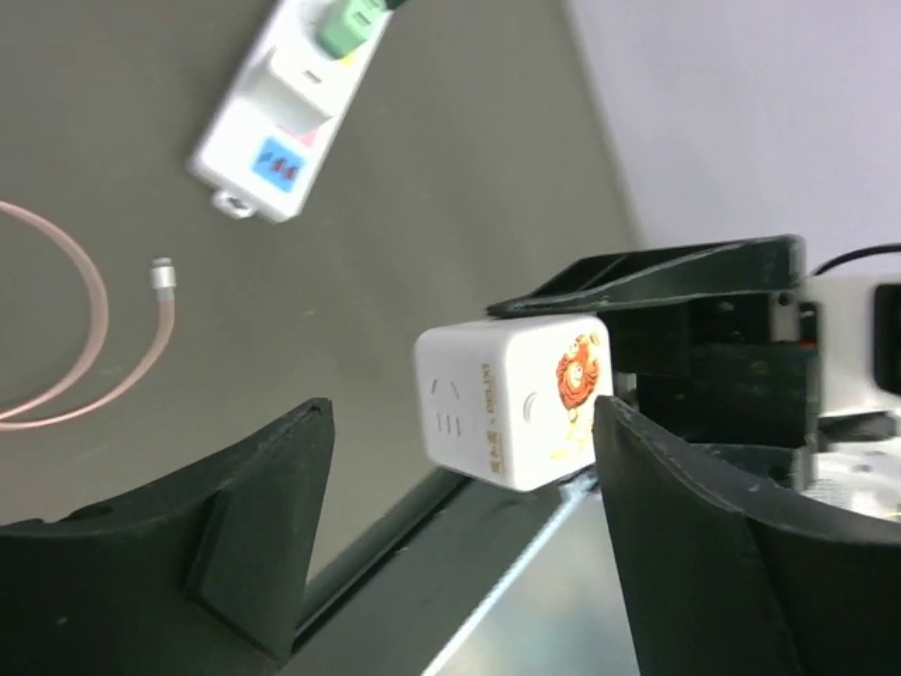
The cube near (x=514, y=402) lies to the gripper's right.
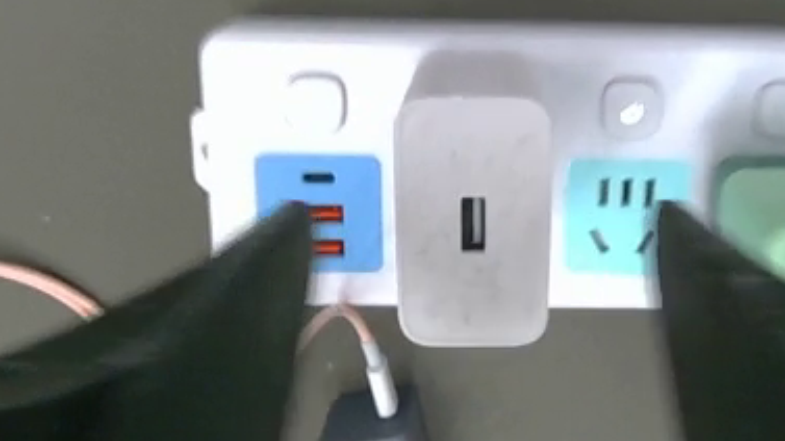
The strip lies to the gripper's right.
